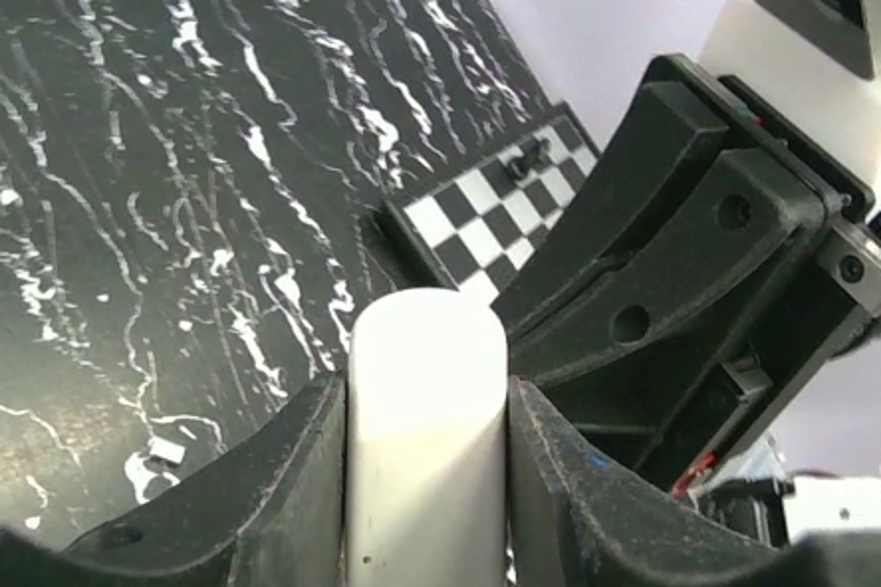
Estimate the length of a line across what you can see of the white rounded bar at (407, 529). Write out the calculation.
Real span ≈ 2.6 cm
Opposite edges: (347, 529), (503, 530)
Span in the image = √((503 − 347)² + (530 − 529)²) = 156 px
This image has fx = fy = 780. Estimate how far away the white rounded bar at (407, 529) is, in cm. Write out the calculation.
Depth = focal length × real span / span in the image = 780 × 2.6 / 156 = 13.0 cm
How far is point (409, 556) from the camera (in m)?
0.127
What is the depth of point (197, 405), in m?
0.445
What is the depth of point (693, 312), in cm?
16.6
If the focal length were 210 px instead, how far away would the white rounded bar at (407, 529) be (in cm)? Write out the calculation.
Depth = focal length × real span / span in the image = 210 × 2.6 / 156 = 3.5 cm
